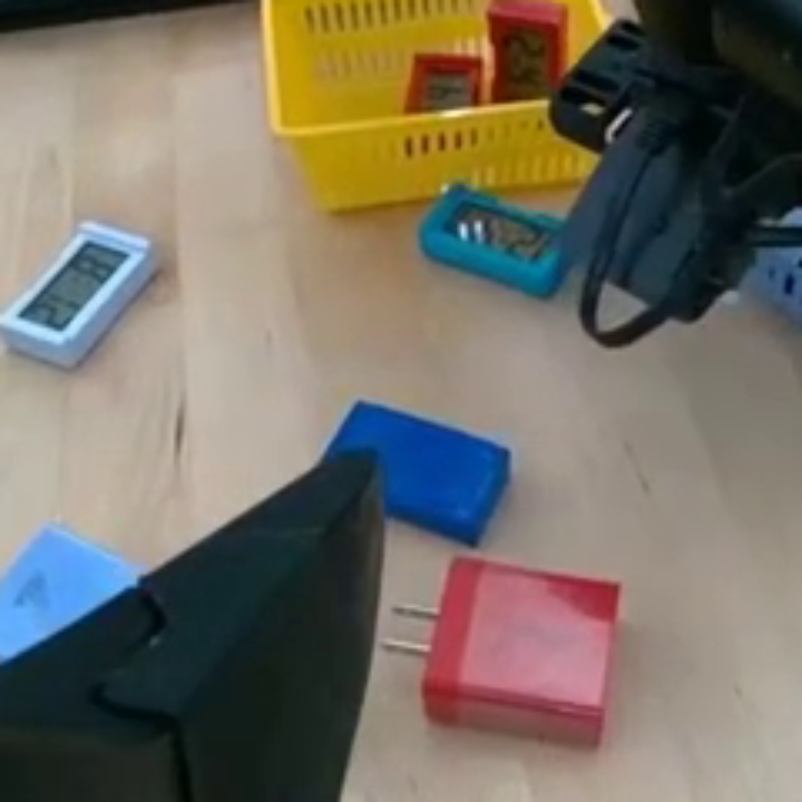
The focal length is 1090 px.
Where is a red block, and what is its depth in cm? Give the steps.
Position in the image: (519, 649)
Opposite edges: (432, 637), (611, 664)
Span in pixels = sqrt((611 - 432)^2 + (664 - 637)^2) = 181 px
True span ≈ 5.4 cm
Depth = focal length * true span / span in pixels = 1090 * 5.4 / 181 = 32.5 cm
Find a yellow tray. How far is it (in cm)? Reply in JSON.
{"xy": [349, 28], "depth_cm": 52.8}
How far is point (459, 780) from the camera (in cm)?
32.7
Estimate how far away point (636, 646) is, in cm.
35.5
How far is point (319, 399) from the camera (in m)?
0.42
